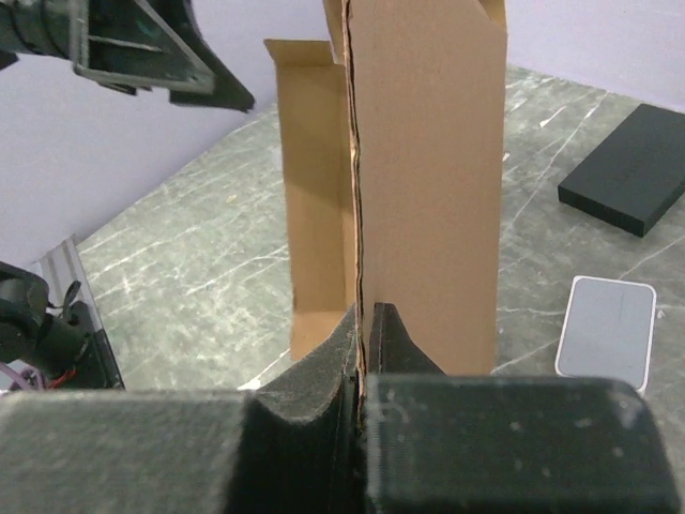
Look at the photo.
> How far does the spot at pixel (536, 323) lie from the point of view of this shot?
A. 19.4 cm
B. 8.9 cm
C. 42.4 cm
C. 42.4 cm
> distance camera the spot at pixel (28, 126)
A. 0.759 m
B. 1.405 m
A. 0.759 m
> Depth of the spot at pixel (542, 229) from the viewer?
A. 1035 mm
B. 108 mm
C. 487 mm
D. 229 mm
C. 487 mm
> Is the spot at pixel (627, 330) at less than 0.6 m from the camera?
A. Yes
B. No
A. Yes
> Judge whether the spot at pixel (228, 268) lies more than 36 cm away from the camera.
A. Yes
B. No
A. Yes
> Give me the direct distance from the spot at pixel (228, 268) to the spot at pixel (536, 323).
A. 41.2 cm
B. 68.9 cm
A. 41.2 cm
